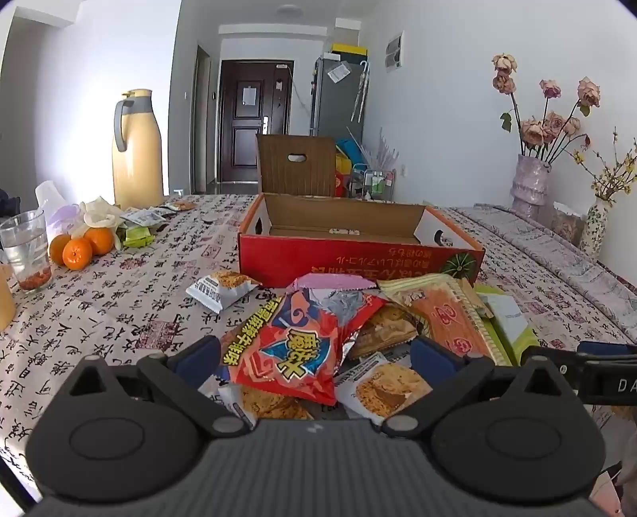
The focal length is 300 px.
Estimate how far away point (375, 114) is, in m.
2.593
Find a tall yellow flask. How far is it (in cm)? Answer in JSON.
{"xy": [135, 151], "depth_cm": 57.9}
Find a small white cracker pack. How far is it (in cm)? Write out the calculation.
Pixel: (223, 288)
Opposite edges: (212, 273), (233, 303)
Apparent size = √((233 − 212)² + (303 − 273)²) = 37 px
Physical size ≈ 4.1 cm
Depth = focal length × physical size ÷ apparent size = 300 × 4.1 ÷ 37 = 33.2 cm
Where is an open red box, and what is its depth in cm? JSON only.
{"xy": [358, 254], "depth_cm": 35.2}
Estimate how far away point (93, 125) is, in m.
2.105
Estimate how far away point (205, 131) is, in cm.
363.5
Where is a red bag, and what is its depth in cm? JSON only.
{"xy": [294, 346], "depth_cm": 21.4}
